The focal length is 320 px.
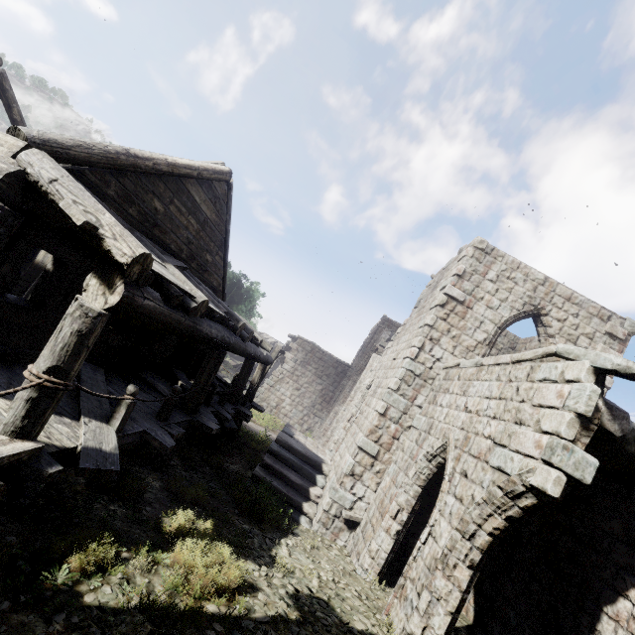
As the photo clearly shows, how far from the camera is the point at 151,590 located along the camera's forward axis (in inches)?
151

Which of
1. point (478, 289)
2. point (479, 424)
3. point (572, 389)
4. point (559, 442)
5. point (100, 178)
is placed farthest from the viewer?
point (478, 289)

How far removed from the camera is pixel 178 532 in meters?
5.04

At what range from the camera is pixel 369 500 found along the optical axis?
9.64 metres

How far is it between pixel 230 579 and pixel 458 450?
484 cm

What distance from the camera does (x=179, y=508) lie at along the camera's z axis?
5855 millimetres

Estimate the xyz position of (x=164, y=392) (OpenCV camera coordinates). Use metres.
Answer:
(-3.98, 1.95, 8.25)

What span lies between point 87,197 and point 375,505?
981 cm

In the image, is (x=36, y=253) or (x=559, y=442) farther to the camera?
(x=36, y=253)

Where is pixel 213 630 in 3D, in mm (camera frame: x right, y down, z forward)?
(-1181, 3564, 3615)

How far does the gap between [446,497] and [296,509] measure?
5.66 metres

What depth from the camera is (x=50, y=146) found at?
4797mm

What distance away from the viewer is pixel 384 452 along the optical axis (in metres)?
9.90

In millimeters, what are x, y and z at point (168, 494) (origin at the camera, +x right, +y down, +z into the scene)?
(-3125, 3706, 6645)

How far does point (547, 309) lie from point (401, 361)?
17.0 ft

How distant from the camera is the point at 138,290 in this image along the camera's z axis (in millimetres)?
4473

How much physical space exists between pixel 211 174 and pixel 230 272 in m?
25.2

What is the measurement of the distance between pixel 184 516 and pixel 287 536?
9.76ft

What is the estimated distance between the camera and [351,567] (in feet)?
25.7

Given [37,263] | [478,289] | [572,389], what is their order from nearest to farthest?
[572,389] → [478,289] → [37,263]

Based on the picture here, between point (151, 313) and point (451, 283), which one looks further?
point (451, 283)

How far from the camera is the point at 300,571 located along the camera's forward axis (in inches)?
237
